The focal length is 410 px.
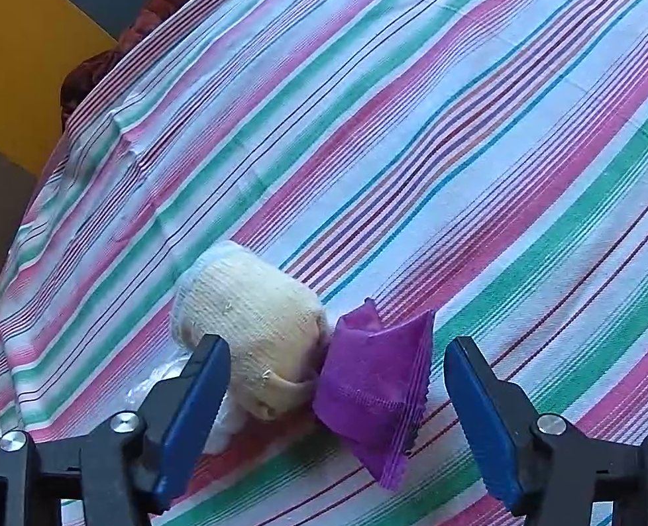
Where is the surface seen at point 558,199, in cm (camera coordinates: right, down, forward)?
(9.4, -2.4, 14.3)

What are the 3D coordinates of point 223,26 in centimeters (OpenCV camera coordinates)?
(-9.1, -20.8, 30.9)

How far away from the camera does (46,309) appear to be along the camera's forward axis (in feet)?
1.047

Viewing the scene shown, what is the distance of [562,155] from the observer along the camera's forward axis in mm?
146

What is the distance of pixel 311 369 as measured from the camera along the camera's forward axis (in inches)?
6.00

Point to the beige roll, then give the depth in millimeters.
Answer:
(251, 320), 149 millimeters

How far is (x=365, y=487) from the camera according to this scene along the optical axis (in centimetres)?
14.6

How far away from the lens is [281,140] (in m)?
0.229

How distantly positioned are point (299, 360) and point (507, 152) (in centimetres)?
12.2

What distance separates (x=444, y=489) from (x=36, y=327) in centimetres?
37.4

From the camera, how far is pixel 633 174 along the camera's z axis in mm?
127

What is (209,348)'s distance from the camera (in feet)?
0.347

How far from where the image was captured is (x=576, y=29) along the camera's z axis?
0.154m

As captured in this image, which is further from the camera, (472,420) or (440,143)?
(440,143)

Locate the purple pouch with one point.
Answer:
[377,387]

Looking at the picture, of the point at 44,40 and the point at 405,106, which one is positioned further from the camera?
the point at 44,40

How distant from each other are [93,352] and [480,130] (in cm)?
28.9

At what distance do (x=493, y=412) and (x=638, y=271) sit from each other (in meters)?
0.091

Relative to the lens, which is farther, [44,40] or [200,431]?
[44,40]
